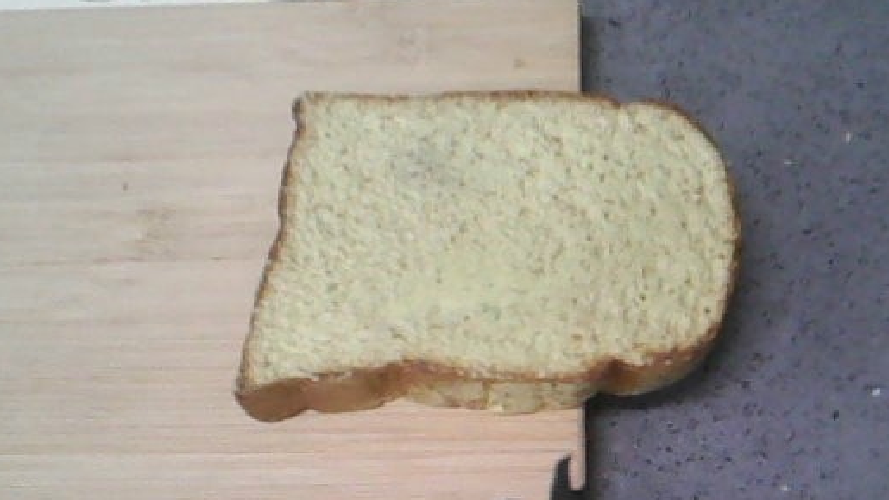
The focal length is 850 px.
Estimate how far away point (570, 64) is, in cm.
31.6
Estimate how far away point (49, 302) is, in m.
0.274
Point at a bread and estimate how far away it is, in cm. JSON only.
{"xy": [510, 252], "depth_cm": 25.2}
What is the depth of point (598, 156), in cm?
26.8
